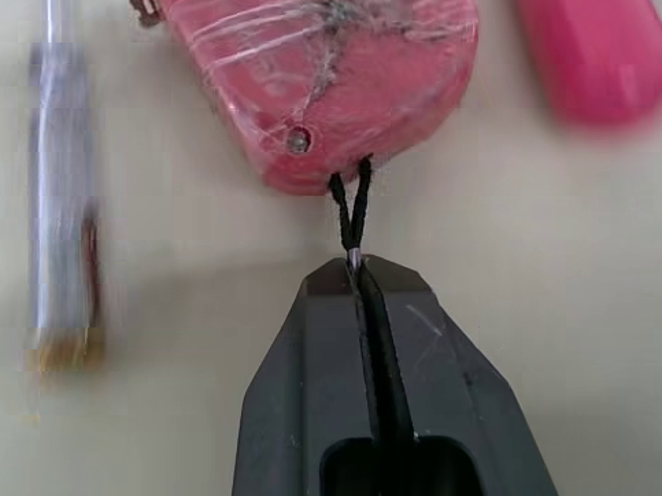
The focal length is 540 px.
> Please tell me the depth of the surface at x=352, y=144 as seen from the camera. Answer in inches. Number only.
3.6
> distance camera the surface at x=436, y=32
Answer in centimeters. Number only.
9.9
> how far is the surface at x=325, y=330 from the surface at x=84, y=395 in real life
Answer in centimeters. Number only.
4.9
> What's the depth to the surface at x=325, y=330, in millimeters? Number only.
72
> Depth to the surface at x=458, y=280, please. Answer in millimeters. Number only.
102
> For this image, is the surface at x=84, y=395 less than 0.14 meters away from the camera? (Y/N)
Y.
